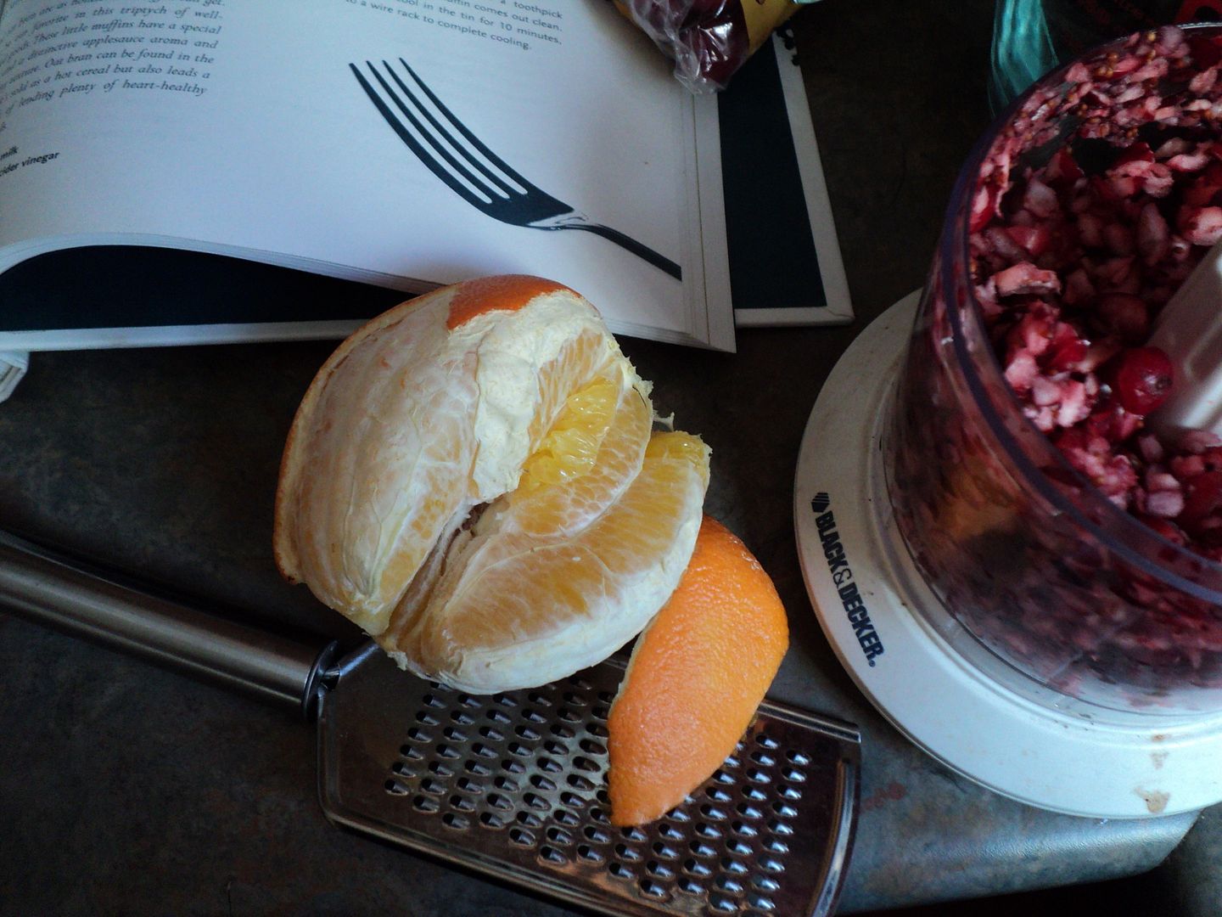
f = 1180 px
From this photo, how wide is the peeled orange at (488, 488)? 0.081 m
